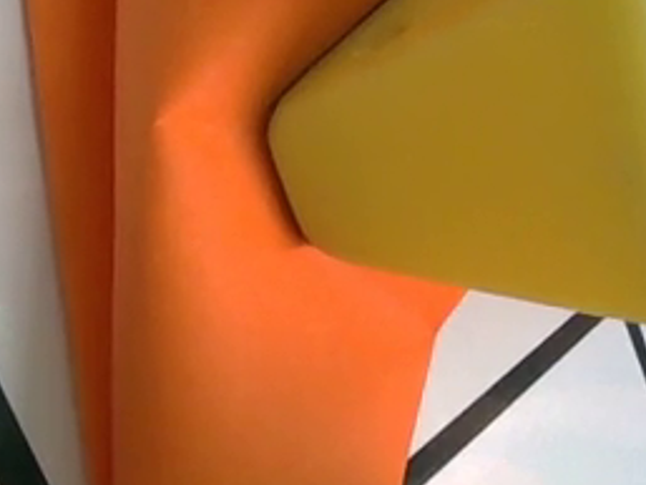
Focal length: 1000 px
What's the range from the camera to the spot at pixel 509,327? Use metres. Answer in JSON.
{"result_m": 0.14}
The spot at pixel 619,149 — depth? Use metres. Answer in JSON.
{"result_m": 0.07}
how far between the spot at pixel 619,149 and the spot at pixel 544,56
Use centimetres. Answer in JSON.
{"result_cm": 1}
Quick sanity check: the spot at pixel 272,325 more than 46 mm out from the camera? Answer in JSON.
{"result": true}
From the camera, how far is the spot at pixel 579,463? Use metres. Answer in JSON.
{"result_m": 0.14}
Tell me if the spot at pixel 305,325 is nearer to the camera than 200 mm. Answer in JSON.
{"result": true}
